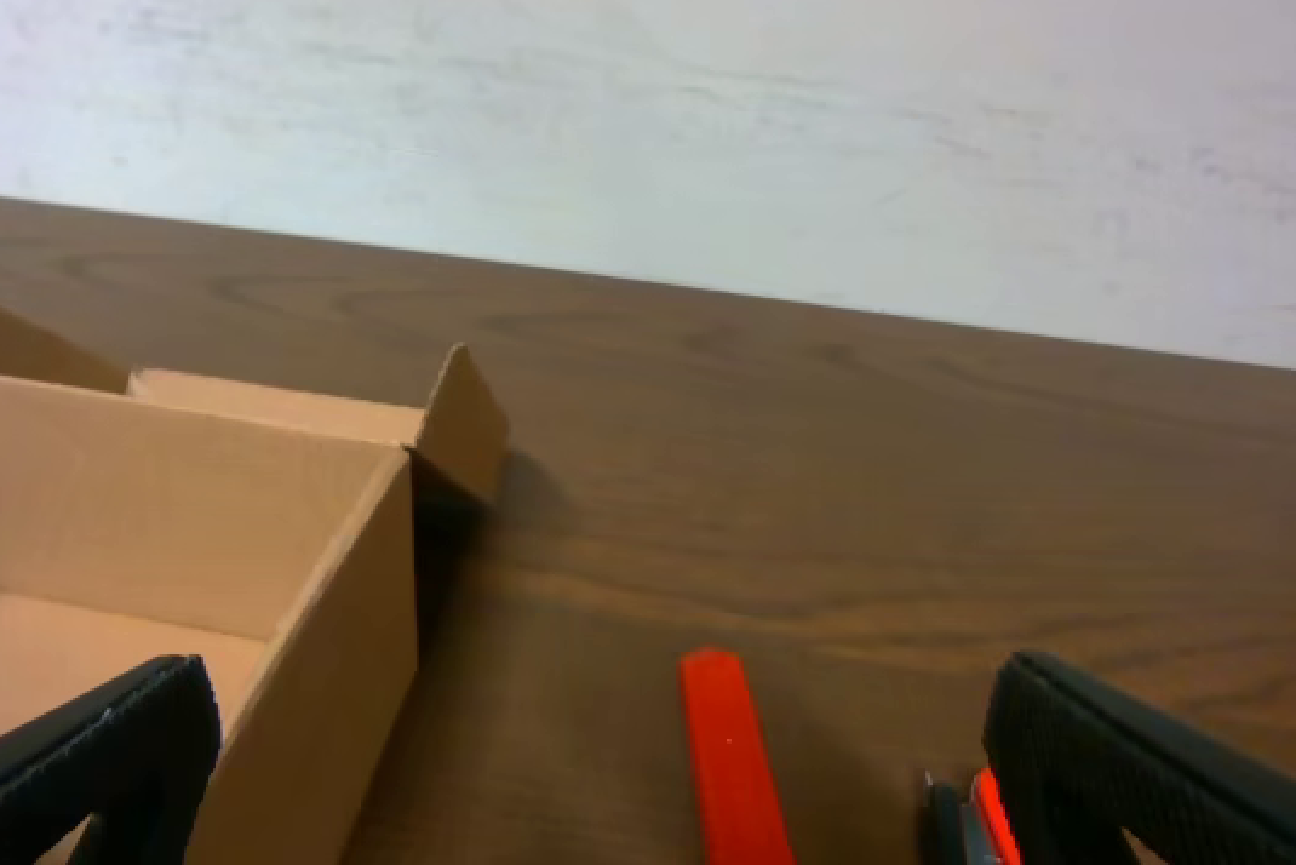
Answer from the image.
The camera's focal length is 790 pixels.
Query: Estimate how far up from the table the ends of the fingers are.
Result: 6.2 inches.
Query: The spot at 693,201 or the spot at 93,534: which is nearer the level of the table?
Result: The spot at 93,534.
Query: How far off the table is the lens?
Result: 9.3 inches.
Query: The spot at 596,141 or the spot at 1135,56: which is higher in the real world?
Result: The spot at 1135,56.
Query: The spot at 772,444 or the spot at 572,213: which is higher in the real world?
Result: The spot at 572,213.
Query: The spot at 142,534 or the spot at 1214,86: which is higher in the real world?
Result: The spot at 1214,86.
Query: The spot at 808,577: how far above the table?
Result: 0.0 inches.
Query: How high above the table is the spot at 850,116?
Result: 5.4 inches.
